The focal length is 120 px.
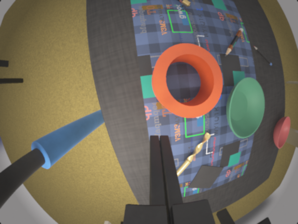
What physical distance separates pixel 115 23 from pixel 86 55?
1.072 m

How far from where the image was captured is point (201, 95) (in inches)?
7.13

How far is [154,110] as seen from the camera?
0.207 m

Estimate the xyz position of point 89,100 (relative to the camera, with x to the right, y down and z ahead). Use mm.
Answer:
(-604, -111, 1062)

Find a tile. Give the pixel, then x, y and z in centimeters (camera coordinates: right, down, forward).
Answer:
(206,177), at (14.6, 16.7, 23.8)

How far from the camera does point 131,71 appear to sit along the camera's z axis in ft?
0.636

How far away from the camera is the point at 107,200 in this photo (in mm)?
1332

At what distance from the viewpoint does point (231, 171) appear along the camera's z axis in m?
0.242

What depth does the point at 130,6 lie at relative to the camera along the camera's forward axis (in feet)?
0.546

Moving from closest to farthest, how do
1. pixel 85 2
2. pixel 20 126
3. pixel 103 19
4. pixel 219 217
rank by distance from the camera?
1. pixel 103 19
2. pixel 85 2
3. pixel 20 126
4. pixel 219 217

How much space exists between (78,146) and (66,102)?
53.1 centimetres

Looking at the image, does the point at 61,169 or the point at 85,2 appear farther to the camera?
the point at 61,169

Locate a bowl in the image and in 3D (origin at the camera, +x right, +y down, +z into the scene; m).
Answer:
(245, 107), at (0.228, -0.010, 0.205)

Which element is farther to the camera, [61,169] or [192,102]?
[61,169]

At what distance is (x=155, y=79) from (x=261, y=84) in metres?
0.300

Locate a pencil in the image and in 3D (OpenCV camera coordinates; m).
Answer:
[234, 41], at (0.189, -0.156, 0.171)

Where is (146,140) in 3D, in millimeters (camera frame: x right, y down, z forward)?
(-5, 55, 218)

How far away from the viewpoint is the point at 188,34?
18.1 cm

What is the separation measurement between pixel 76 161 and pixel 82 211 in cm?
144.0

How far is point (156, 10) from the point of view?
170mm
